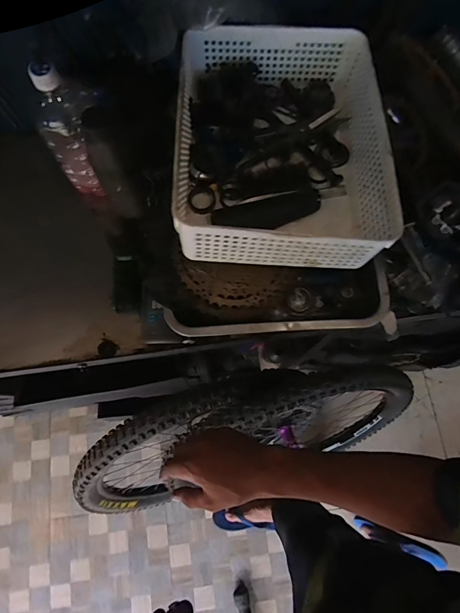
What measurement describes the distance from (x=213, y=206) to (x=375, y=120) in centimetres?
22.7

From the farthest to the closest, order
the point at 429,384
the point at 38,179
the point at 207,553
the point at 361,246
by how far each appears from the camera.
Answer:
1. the point at 429,384
2. the point at 207,553
3. the point at 38,179
4. the point at 361,246

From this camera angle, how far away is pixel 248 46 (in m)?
0.512

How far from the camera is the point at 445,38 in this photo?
551 millimetres

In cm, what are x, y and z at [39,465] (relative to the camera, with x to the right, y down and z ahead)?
(-67.7, 56.5, 130.0)

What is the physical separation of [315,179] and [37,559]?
4.799 feet

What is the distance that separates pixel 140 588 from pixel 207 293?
1.215 metres

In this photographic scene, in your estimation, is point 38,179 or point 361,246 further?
point 38,179

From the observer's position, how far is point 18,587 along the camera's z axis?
1.200 m

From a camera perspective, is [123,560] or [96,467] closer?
[96,467]

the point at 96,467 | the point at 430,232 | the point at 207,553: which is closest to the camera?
the point at 430,232

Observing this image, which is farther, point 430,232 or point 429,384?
point 429,384

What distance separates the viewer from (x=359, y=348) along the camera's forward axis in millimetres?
869

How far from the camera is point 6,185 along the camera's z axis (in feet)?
2.208

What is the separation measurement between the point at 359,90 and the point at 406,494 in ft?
1.652

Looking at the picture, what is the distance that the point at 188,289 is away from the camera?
1.582ft

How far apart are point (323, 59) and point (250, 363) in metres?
1.058

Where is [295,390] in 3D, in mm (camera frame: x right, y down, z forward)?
(129, 164, 717)

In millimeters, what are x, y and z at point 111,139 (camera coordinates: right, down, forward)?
(-148, -209, 456)

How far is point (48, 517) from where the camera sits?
125.3cm

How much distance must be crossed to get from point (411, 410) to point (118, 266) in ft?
4.071

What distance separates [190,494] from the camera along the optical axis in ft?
1.513

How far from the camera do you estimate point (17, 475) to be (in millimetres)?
1292
